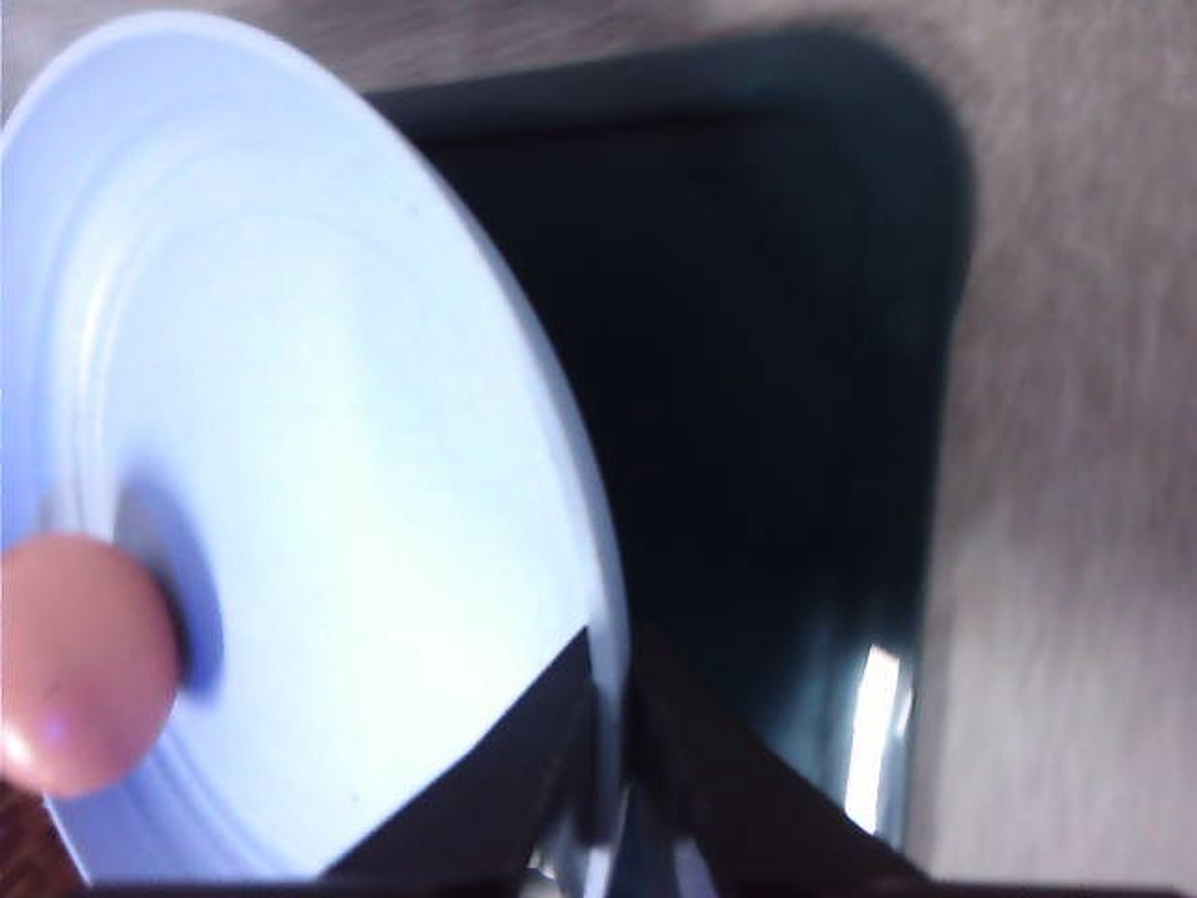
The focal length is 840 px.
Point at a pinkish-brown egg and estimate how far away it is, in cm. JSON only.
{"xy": [75, 657], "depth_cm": 18.1}
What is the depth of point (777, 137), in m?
0.120
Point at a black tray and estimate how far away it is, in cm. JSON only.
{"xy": [749, 375], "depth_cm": 12.9}
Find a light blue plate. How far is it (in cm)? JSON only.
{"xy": [337, 375], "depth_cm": 15.4}
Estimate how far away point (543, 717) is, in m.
0.093
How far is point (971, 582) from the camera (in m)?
0.120
